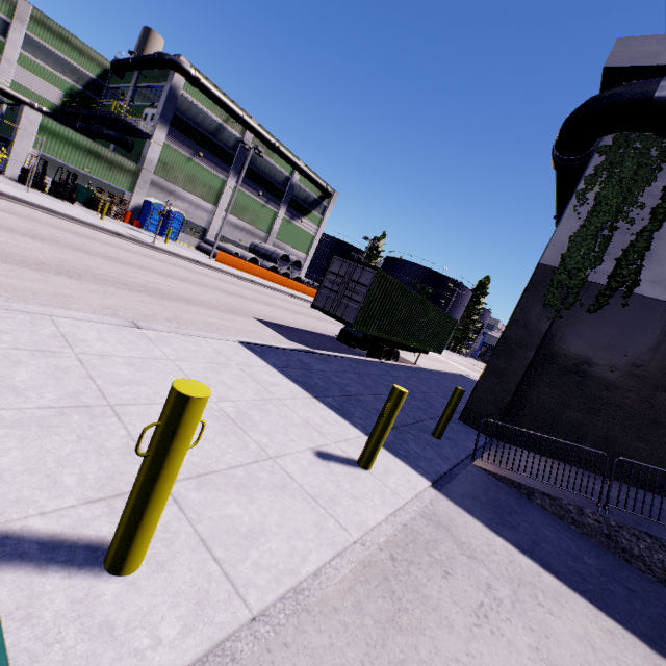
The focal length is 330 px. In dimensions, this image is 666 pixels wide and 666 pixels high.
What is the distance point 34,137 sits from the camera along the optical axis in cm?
2422

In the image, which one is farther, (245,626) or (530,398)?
(530,398)

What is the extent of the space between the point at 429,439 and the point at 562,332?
5.28 metres

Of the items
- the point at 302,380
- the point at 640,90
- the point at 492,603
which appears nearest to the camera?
the point at 492,603

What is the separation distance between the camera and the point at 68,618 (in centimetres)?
166

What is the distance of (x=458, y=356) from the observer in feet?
216

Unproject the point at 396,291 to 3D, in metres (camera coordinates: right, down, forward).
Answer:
(2.63, -1.69, 13.68)

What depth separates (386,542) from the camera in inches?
129

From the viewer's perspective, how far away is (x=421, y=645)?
238 centimetres

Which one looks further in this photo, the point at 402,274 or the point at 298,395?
the point at 402,274

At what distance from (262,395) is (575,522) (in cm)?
572

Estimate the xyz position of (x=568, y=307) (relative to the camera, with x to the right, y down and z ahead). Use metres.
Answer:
(6.02, -0.65, 8.51)

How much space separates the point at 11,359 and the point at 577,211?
11699 millimetres

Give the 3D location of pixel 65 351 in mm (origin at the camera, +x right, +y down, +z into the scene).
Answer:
(-3288, 223, 4086)

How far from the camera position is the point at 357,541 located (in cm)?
313

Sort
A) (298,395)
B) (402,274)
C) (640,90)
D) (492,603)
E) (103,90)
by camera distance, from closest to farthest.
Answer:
(492,603) → (298,395) → (640,90) → (103,90) → (402,274)

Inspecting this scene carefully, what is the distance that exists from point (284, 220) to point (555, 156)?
123ft

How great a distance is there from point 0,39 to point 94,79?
7.43 meters

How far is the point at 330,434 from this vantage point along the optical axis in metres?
5.04

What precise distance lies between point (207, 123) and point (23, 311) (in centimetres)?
3536

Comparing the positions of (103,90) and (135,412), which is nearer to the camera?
(135,412)

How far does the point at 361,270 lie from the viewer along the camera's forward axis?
12391 millimetres

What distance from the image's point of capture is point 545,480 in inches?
264
